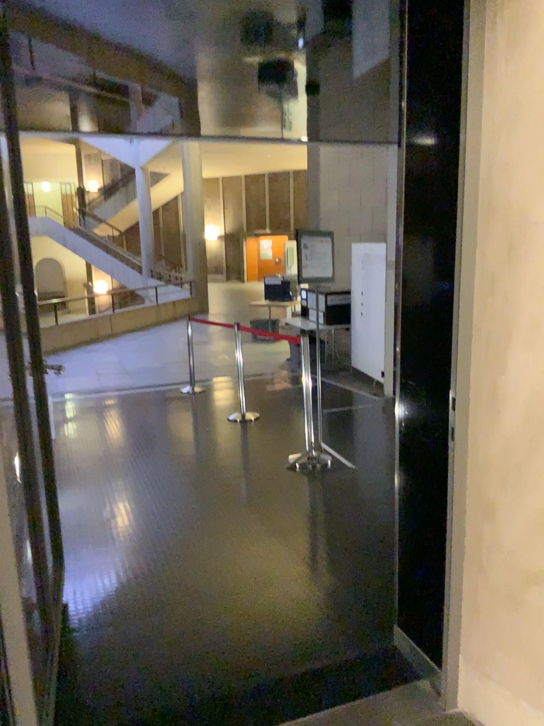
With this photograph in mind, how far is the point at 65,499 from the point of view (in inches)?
116

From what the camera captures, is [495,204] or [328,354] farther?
[328,354]

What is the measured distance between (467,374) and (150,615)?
1.75 metres

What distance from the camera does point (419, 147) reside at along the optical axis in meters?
1.94

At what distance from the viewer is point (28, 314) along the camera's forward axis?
2.15 m

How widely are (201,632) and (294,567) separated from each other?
2.17 feet

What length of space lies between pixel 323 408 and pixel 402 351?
2.52 m

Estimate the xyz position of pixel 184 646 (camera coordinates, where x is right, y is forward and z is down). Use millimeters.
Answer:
(-347, 2402, 1166)

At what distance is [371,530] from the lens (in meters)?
3.37

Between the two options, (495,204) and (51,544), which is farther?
(51,544)

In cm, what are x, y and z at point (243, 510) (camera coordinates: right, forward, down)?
(-17, 377, 98)

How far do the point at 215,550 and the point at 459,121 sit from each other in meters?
2.42

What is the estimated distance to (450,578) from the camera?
6.52ft

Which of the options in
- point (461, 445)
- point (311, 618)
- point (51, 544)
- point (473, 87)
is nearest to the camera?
point (473, 87)

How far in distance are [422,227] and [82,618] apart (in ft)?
6.93

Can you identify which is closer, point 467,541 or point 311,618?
point 467,541

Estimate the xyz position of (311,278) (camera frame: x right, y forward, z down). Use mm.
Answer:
(315, 4625, -593)

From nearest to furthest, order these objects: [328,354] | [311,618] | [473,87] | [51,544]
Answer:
[473,87]
[51,544]
[311,618]
[328,354]

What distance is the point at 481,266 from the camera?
1727mm

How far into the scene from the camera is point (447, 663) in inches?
80.7

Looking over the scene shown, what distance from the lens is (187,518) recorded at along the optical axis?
11.7 feet

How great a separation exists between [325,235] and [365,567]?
2.54 metres

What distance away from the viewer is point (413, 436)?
2158 millimetres
